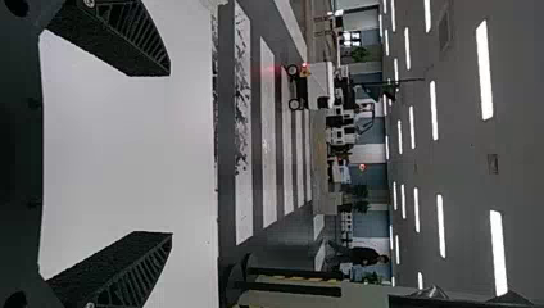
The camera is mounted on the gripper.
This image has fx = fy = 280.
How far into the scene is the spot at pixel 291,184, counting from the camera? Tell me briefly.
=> Roughly 454 cm from the viewpoint.
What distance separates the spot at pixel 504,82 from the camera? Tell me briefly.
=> About 314 cm from the camera.
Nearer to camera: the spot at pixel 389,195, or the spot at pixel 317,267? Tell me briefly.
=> Going with the spot at pixel 317,267.
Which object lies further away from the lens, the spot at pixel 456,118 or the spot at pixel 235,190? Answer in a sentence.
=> The spot at pixel 456,118 is the more distant one.
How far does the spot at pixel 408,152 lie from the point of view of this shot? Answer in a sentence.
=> It's 870 cm away.
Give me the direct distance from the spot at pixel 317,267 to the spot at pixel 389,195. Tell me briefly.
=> roughly 678 cm
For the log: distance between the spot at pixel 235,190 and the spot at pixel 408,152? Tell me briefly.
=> Around 770 cm.
